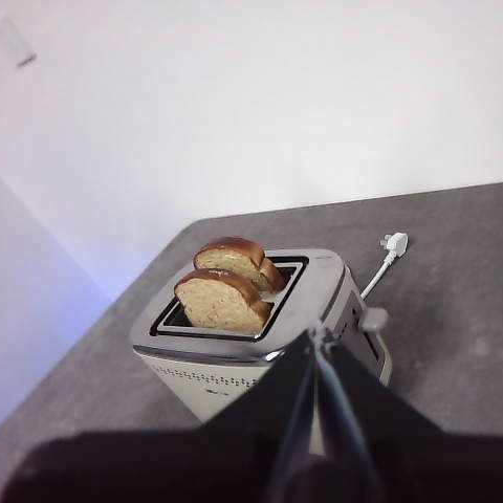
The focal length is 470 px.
> In the end effector frame, what up/down move lines me up with the toaster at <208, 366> in metres? Reply in plain English.
Around 0.200 meters down, I think.
> how far from the bread at <219, 299> are the gripper tips right now
Give it in metres. Reply in plain English.
Roughly 0.357 meters.
> What's the range from the camera to the toaster in metres? Reply in plain English.
It's about 0.461 meters away.
